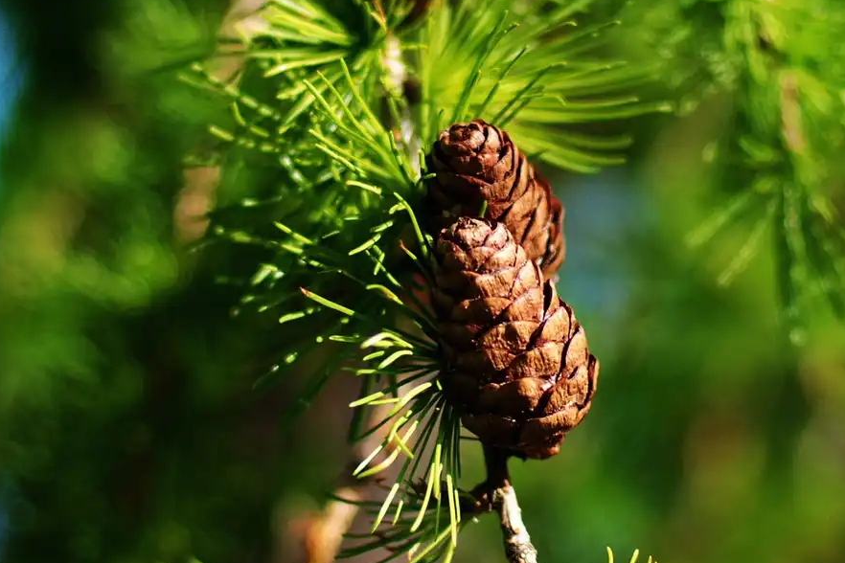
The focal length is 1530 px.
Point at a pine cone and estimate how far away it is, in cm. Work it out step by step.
Pixel: (507, 343)
Edges: (461, 217), (551, 455)
Apparent span = sqrt((551 - 461)**2 + (455 - 217)**2) = 254 px
Physical span ~ 3.2 cm
Distance from the camera = focal length * physical span / apparent span = 1530 * 3.2 / 254 = 19.3 cm
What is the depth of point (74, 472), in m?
0.346
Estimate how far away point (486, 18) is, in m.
0.228
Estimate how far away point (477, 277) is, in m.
0.192
